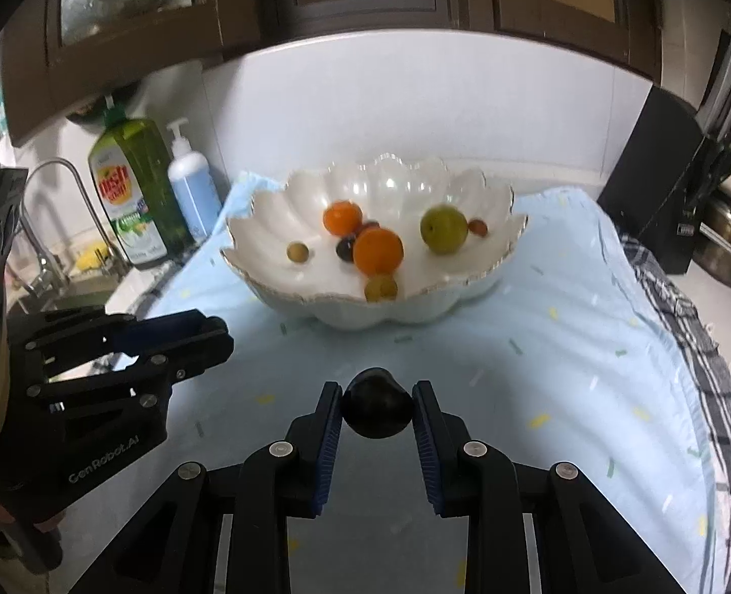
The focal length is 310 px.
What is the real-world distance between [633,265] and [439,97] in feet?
1.063

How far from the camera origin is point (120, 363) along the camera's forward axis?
0.804ft

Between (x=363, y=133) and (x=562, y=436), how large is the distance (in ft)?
1.315

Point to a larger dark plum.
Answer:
(376,409)

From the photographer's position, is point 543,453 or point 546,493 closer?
point 546,493

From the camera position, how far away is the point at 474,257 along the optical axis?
0.928 feet

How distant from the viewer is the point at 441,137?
1.226 feet

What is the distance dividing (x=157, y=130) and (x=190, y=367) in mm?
385

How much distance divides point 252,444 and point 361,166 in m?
0.347

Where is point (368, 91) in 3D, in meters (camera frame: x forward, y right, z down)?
(0.336, 0.002, -0.263)

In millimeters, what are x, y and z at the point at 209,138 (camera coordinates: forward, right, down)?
(374, -230, -232)

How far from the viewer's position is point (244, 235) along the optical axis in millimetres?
294

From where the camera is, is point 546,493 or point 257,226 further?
point 257,226

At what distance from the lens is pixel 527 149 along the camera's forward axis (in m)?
0.368

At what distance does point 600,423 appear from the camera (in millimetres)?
157

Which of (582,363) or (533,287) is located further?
(533,287)

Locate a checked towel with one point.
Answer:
(701, 363)

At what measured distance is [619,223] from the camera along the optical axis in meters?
0.321

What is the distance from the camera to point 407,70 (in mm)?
312
